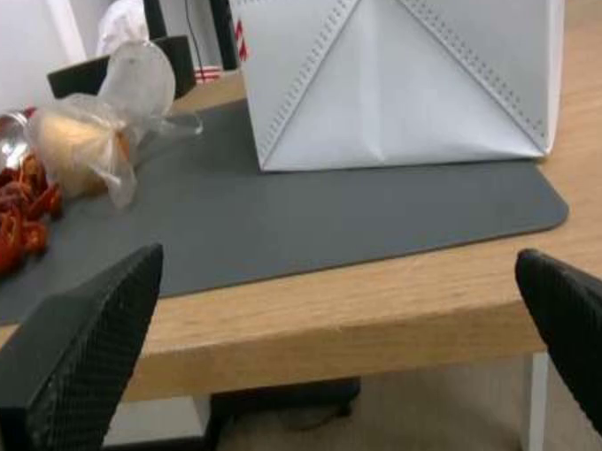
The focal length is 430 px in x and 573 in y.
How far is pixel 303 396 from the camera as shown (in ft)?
3.733

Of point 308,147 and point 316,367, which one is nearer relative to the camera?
point 316,367

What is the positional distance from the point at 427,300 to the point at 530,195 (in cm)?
7.6

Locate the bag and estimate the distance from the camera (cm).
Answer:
[396, 51], 25.7 cm

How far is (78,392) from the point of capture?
7.6cm

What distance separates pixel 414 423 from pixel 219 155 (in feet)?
2.890

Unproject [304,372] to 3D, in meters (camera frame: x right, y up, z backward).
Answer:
(0.001, -0.045, -0.171)

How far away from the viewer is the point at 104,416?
0.281 ft

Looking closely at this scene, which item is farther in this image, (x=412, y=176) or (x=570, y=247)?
(x=412, y=176)

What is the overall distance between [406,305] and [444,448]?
970mm

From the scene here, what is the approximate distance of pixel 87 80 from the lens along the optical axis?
0.730m

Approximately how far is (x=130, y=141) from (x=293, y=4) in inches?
8.60

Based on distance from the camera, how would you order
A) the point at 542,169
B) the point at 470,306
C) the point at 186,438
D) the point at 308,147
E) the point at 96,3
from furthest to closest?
the point at 186,438
the point at 96,3
the point at 308,147
the point at 542,169
the point at 470,306

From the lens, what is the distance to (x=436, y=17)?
0.241 m

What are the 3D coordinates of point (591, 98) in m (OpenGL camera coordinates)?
(0.183, 0.060, -0.270)

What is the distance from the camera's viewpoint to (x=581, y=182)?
0.196 meters

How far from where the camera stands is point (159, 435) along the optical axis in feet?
3.755

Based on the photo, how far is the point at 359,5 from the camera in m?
0.259
